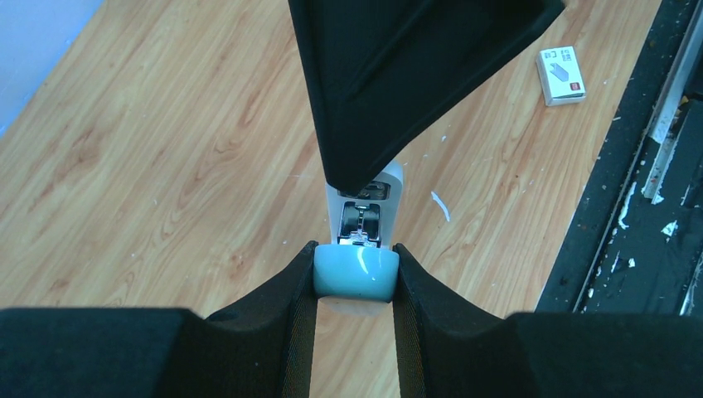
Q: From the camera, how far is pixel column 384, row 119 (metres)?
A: Approximately 0.104 metres.
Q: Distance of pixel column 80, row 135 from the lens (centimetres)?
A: Approximately 47.3 centimetres.
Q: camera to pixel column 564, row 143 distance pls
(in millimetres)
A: Approximately 340 millimetres.
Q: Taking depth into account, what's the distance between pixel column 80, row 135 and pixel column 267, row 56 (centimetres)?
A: Approximately 27.5 centimetres.
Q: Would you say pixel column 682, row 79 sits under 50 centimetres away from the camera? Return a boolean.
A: True
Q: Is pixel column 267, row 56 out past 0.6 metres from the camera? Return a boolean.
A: False
